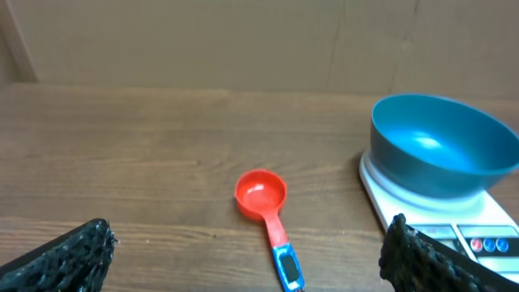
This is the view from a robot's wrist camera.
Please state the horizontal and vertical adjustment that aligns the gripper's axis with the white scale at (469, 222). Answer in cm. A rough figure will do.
26 right, then 17 down
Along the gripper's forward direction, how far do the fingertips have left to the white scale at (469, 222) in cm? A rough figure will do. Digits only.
18
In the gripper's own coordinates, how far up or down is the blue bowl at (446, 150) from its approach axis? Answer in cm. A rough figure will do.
13 down
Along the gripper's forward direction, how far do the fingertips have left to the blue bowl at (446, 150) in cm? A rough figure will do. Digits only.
29
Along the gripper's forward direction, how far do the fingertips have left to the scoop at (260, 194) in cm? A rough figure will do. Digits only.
23
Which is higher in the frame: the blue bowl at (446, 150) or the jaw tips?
the blue bowl at (446, 150)
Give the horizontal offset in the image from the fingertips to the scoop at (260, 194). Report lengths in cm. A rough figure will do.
1 right
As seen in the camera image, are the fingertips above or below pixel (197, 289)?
above
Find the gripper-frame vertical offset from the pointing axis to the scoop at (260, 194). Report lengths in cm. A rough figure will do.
16 down
